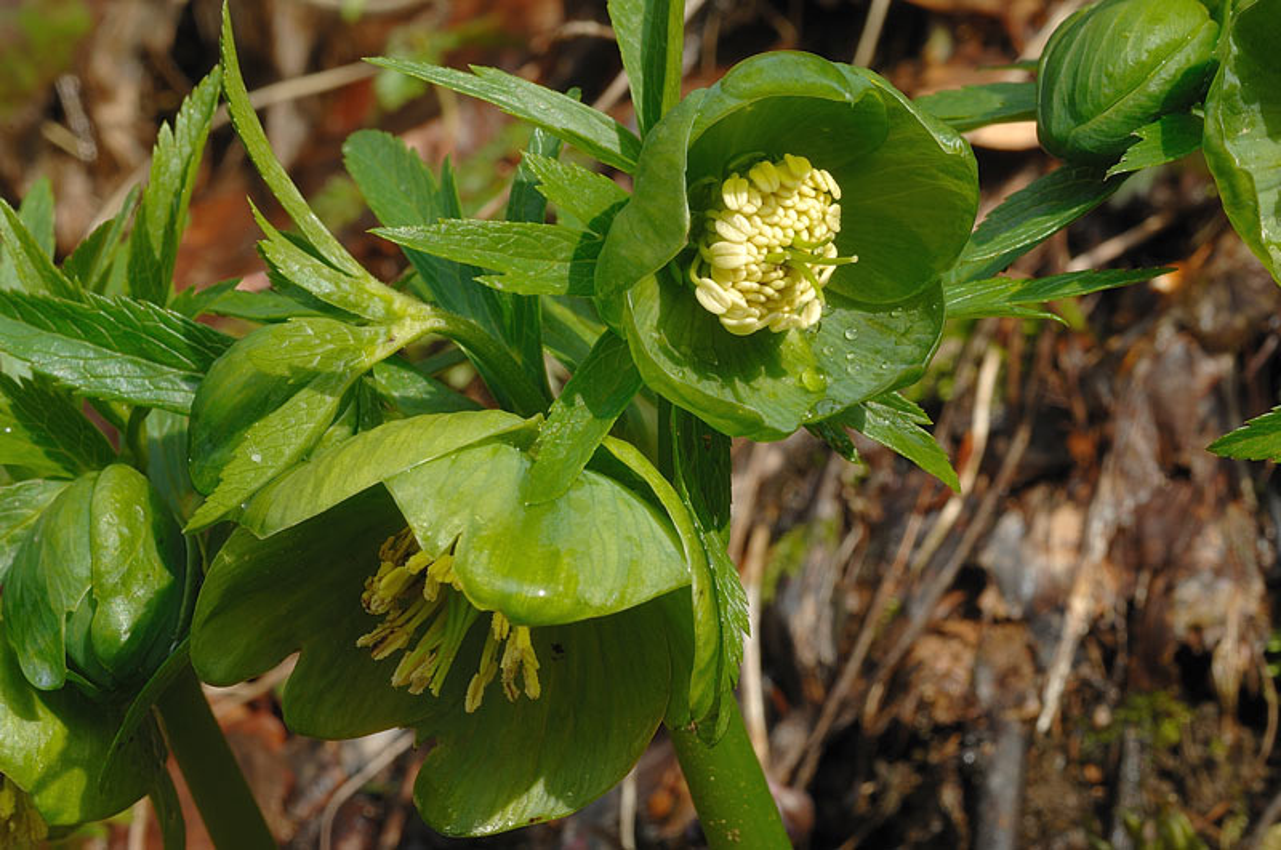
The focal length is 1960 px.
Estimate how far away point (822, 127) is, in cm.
18.5
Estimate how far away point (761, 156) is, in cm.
18.9
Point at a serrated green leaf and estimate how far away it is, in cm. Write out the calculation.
Location: (439, 276)
Edge pixels: (365, 132), (535, 410)
Span in pixels = sqrt((535 - 365)**2 + (410 - 132)**2) = 326 px
Real span ~ 3.5 cm
Distance = focal length * real span / span in pixels = 1960 * 3.5 / 326 = 21.0 cm
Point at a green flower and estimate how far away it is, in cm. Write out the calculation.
Location: (461, 612)
Edge pixels: (226, 545), (687, 674)
Span in pixels = sqrt((687 - 226)**2 + (674 - 545)**2) = 479 px
Real span ~ 4.6 cm
Distance = focal length * real span / span in pixels = 1960 * 4.6 / 479 = 18.8 cm
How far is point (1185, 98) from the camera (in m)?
0.184
